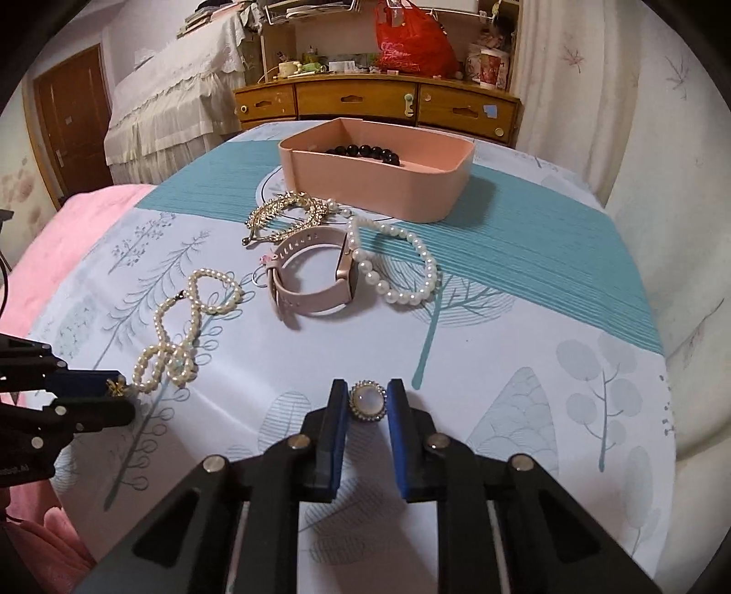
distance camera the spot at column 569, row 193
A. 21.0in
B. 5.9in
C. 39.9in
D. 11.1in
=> D
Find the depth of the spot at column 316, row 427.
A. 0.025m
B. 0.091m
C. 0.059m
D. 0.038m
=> B
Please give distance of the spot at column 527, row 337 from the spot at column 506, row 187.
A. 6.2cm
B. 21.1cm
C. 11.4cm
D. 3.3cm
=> B
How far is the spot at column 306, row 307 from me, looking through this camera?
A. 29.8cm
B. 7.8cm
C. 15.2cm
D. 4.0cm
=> C
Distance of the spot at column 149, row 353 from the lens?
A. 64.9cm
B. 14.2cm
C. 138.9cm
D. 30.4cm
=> B
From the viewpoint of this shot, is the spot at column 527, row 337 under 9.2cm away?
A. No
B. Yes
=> A
